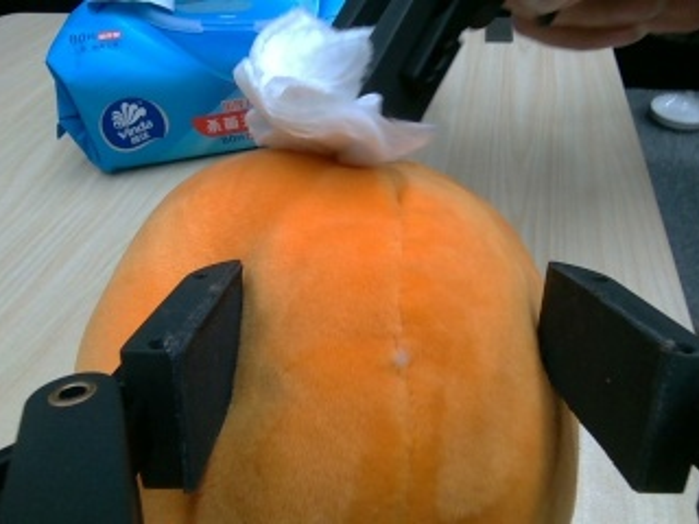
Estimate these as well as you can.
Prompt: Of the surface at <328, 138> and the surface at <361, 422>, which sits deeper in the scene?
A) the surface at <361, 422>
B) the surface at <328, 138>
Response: B)

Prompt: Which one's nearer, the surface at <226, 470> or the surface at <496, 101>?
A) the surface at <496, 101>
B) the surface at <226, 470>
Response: B)

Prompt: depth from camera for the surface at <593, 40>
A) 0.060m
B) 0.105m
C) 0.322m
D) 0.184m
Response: D)

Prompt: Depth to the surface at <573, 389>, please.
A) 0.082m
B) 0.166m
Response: A)

